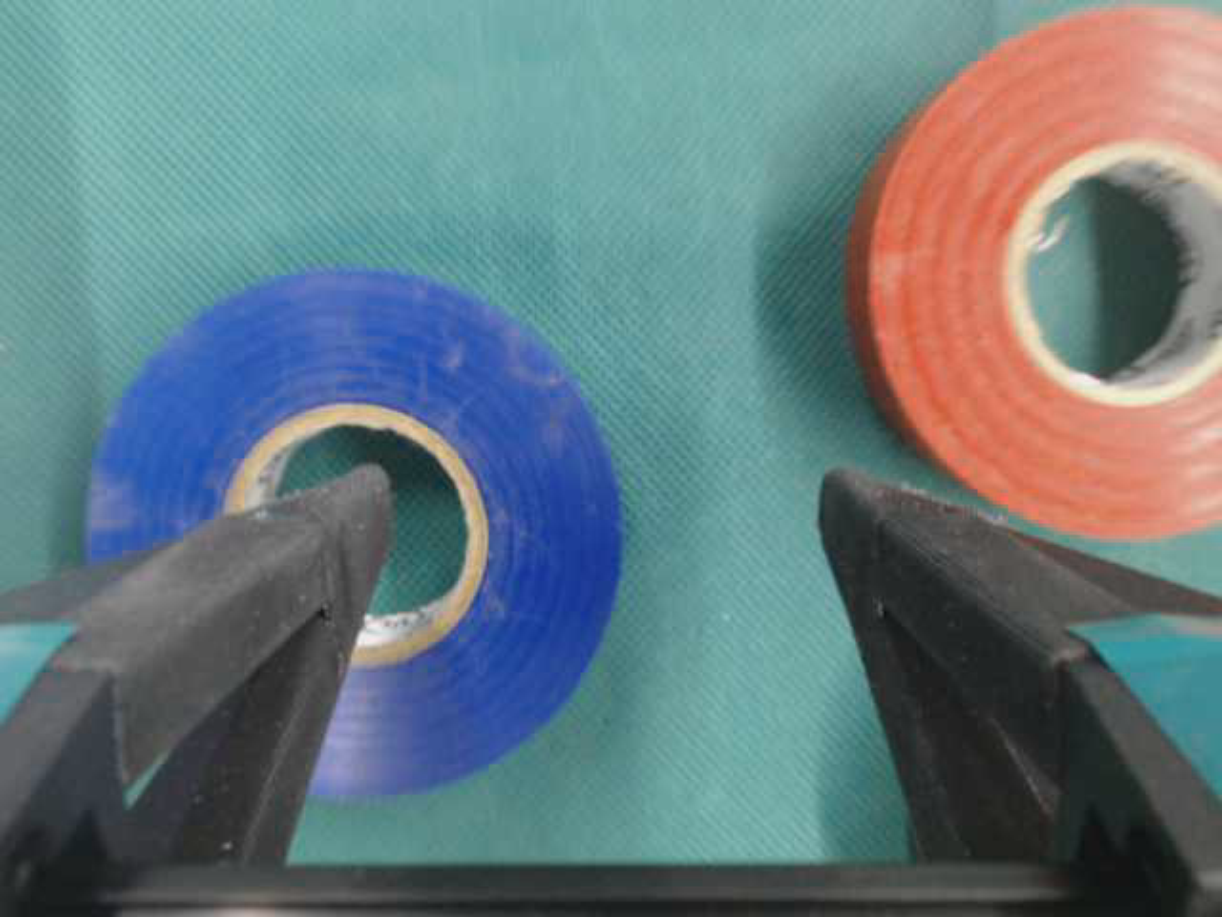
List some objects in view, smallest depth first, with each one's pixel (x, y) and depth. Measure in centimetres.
- blue tape roll: [168, 457], 17.3 cm
- red tape roll: [946, 226], 17.3 cm

